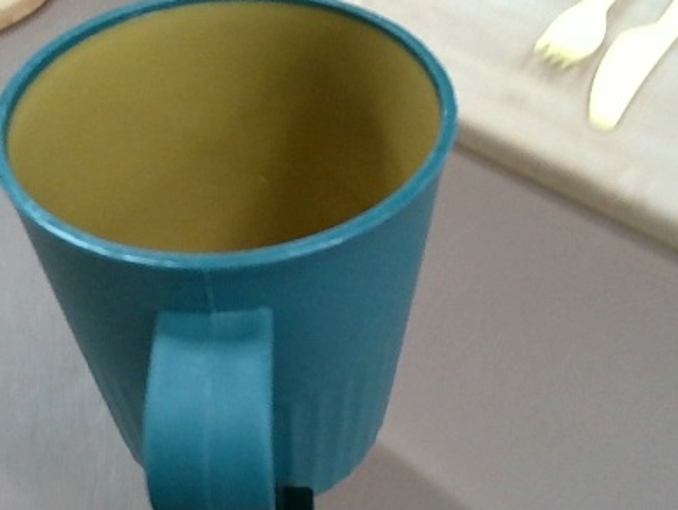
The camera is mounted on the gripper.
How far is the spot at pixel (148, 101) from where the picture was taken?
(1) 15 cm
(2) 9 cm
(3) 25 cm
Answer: (1) 15 cm
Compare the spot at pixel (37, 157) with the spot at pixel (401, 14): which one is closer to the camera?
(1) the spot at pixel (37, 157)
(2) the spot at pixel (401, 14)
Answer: (1) the spot at pixel (37, 157)
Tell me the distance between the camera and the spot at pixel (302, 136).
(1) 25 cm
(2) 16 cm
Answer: (2) 16 cm
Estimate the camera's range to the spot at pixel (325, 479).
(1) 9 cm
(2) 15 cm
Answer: (2) 15 cm
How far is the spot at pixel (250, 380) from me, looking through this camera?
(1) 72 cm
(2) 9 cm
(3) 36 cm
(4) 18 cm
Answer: (2) 9 cm
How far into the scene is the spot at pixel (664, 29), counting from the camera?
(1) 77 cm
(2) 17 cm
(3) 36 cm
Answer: (3) 36 cm
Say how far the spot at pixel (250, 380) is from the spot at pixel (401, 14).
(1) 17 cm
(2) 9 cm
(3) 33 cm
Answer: (3) 33 cm
